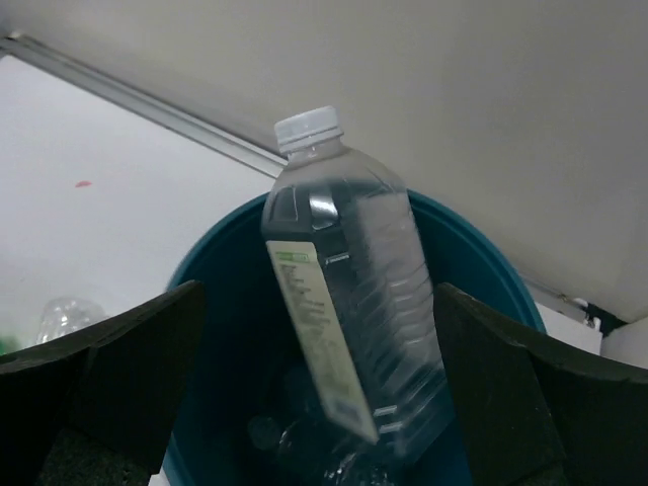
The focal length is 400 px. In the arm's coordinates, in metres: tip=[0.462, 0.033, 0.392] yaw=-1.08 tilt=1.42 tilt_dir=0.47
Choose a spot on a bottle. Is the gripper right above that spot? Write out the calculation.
Bottle: pixel (340, 233)
Spot straight below the gripper: (298, 421)
Error right in the image ≈ 0.014 m
Error up in the image ≈ 0.060 m
Image right, in the arm's axes = (cos(yaw), sin(yaw)) = (cos(-1.08), sin(-1.08)) = (0.471, -0.882)
Image up, in the arm's axes = (-sin(yaw), cos(yaw)) = (0.882, 0.471)
Move = error right × image right + error up × image up = 0.014 × (0.471, -0.882) + 0.060 × (0.882, 0.471) = (0.060, 0.016) m
New position = tip + move = (0.462, 0.033) + (0.060, 0.016) = (0.522, 0.049) m
Distance to move = √(0.060² + 0.016²) = 0.062 m
Lined up (within 0.02 m)? 0.062 ≥ 0.02, so no
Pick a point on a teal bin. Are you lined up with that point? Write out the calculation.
Teal bin: pixel (248, 336)
Spot straight below the gripper: (298, 421)
Error right in the image ≈ -0.049 m
Error up in the image ≈ 0.047 m
Image right, in the arm's axes = (cos(yaw), sin(yaw)) = (cos(-1.08), sin(-1.08)) = (0.471, -0.882)
Image up, in the arm's axes = (-sin(yaw), cos(yaw)) = (0.882, 0.471)
Move = error right × image right + error up × image up = -0.049 × (0.471, -0.882) + 0.047 × (0.882, 0.471) = (0.018, 0.065) m
New position = tip + move = (0.462, 0.033) + (0.018, 0.065) = (0.480, 0.098) m
Distance to move = √(0.018² + 0.065²) = 0.067 m
Lined up (within 0.02 m)? 0.067 ≥ 0.02, so no
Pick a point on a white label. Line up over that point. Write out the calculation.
White label: pixel (296, 263)
Spot straight below the gripper: (298, 421)
Error right in the image ≈ -0.010 m
Error up in the image ≈ 0.052 m
Image right, in the arm's axes = (cos(yaw), sin(yaw)) = (cos(-1.08), sin(-1.08)) = (0.471, -0.882)
Image up, in the arm's axes = (-sin(yaw), cos(yaw)) = (0.882, 0.471)
Move = error right × image right + error up × image up = -0.010 × (0.471, -0.882) + 0.052 × (0.882, 0.471) = (0.041, 0.033) m
New position = tip + move = (0.462, 0.033) + (0.041, 0.033) = (0.503, 0.066) m
Distance to move = √(0.041² + 0.033²) = 0.053 m
Lined up to begin with (within 0.02 m)? 0.053 ≥ 0.02, so no
